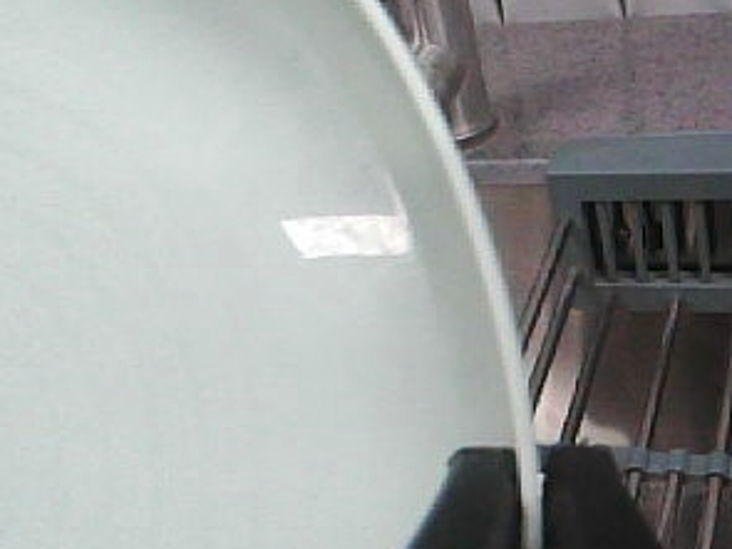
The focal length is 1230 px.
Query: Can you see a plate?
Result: yes
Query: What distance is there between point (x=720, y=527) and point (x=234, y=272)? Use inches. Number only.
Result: 16.1
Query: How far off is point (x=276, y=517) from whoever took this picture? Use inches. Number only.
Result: 6.2
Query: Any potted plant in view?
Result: no
